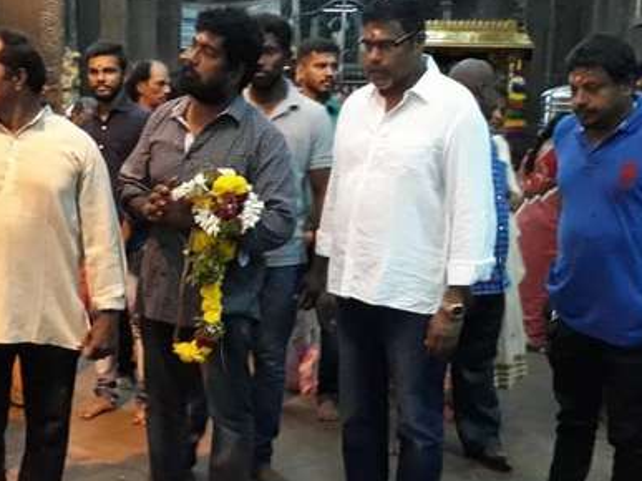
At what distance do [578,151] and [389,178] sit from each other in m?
0.60

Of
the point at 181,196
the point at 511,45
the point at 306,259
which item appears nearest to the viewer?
the point at 181,196

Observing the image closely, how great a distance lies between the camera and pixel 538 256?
6.62 metres

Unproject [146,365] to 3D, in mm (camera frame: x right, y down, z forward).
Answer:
(-589, 423, 3651)

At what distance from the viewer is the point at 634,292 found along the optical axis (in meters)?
3.43

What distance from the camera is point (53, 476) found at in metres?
3.53

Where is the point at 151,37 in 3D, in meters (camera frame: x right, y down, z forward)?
(-2.16, -2.58, 14.01)

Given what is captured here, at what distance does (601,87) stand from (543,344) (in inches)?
147

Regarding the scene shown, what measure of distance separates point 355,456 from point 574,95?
1382mm

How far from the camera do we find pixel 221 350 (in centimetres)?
348

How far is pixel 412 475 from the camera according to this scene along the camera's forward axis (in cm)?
361

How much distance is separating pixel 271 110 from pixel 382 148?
107cm

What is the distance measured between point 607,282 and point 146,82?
10.4ft

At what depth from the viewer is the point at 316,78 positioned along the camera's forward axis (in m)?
5.15

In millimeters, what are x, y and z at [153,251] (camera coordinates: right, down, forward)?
(-549, 34, 3563)

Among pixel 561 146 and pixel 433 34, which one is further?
pixel 433 34

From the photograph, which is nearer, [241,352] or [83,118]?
[241,352]

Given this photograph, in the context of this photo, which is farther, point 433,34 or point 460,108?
point 433,34

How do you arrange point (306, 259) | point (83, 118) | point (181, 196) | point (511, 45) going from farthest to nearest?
point (511, 45)
point (83, 118)
point (306, 259)
point (181, 196)

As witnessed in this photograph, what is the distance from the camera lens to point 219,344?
3.47 metres

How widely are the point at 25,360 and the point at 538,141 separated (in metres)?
5.05

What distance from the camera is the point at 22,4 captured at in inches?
326

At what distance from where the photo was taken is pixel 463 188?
343 centimetres
